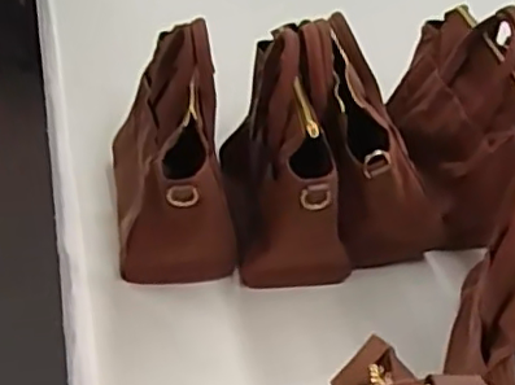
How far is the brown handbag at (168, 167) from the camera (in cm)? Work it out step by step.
Edges: (163, 31), (185, 283)
True size: about 28.2 cm
Size in pixels = sqrt((185 - 163)^2 + (283 - 31)^2) = 253 px
Focal length: about 750 px
Distance from the camera = focal length * true size / size in pixels = 750 * 28.2 / 253 = 83.6 cm
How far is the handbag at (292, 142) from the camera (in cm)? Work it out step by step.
Edges: (279, 28), (323, 284)
True size: about 29.8 cm
Size in pixels = sqrt((323 - 279)^2 + (284 - 28)^2) = 260 px
Distance from the camera = focal length * true size / size in pixels = 750 * 29.8 / 260 = 86.0 cm
